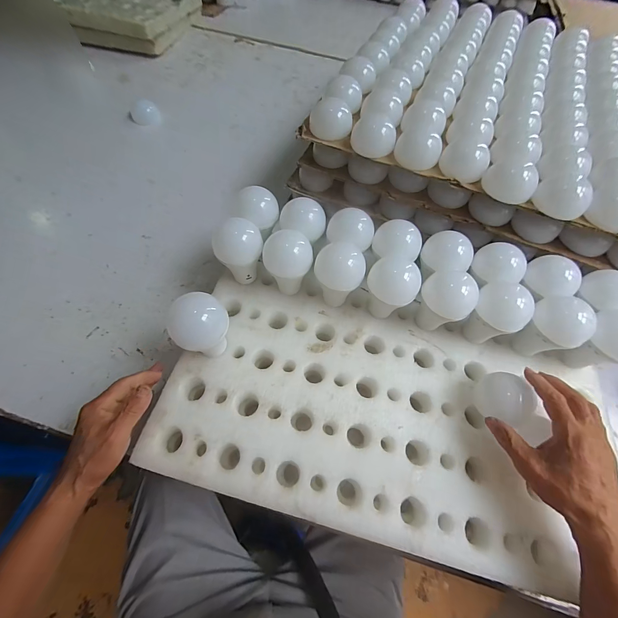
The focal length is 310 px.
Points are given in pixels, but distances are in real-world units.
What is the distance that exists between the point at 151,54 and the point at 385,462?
128.9 centimetres

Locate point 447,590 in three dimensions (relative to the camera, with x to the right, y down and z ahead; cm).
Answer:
(42.0, 85.5, 94.6)

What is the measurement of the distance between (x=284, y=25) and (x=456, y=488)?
1597mm

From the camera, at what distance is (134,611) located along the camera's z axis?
0.418 m

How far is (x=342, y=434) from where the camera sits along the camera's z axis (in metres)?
0.368

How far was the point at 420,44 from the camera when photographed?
60.2 cm

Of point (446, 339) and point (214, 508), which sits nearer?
point (446, 339)

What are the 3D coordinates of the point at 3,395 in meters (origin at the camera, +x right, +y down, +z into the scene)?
(-0.436, 0.123, 0.444)

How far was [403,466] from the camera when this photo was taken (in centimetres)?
35.5

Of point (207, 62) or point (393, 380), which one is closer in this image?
point (393, 380)

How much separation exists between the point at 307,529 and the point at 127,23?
1415 millimetres

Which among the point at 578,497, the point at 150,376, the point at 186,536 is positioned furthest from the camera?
the point at 186,536

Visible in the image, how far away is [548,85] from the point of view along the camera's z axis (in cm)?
55.8

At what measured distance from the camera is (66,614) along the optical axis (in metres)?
0.878

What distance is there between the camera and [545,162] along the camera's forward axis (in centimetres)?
45.0

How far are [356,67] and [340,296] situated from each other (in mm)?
420

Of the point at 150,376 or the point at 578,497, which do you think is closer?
the point at 578,497

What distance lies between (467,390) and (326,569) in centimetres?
33.6

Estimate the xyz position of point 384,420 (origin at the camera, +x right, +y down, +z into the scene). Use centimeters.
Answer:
(9.2, 13.6, 38.0)

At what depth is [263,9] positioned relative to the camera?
1.260 meters

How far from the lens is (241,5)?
125.0 centimetres

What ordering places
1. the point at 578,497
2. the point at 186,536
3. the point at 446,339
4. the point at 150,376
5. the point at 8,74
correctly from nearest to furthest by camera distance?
1. the point at 578,497
2. the point at 150,376
3. the point at 446,339
4. the point at 186,536
5. the point at 8,74

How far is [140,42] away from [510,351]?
1.295 metres
